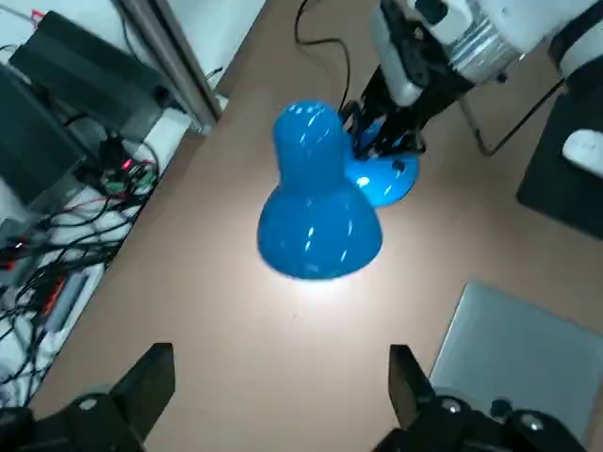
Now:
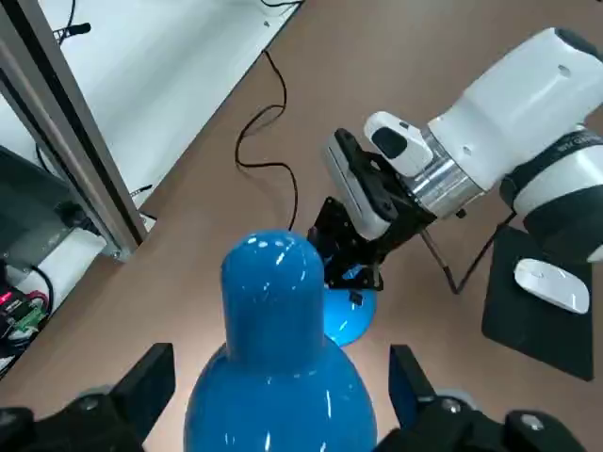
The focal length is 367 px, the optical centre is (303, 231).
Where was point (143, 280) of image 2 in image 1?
[222, 150]
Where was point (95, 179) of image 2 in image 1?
[179, 64]
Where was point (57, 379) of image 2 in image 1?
[170, 222]
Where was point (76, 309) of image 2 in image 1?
[176, 173]
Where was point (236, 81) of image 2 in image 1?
out of view
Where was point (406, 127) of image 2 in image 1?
out of view
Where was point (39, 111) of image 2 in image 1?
[135, 10]
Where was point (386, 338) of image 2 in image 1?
[424, 205]
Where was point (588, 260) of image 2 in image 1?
out of view
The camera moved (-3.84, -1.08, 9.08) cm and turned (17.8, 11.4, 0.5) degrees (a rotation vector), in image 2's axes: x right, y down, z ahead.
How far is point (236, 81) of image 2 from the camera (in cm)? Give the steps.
In image 1: out of view, so can't triangulate
Estimated depth ≈ 70.3 cm
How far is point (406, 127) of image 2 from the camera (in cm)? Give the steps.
In image 1: out of view, so can't triangulate
Estimated depth ≈ 34.7 cm
